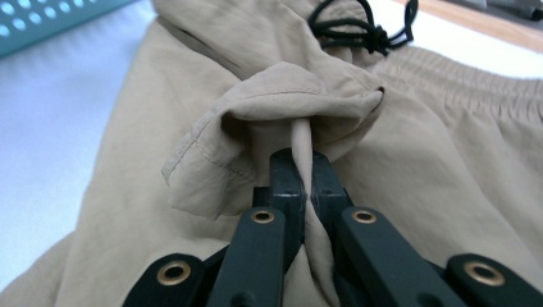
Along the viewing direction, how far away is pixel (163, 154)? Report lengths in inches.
It's roughly 7.2in from the lens.
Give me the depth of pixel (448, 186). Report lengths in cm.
The camera is 17.1cm from pixel (448, 186).
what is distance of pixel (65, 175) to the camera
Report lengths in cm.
Looks like 19.8cm.
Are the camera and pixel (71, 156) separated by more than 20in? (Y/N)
N
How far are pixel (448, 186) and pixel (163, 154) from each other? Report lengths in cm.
Best guess: 18.2cm.
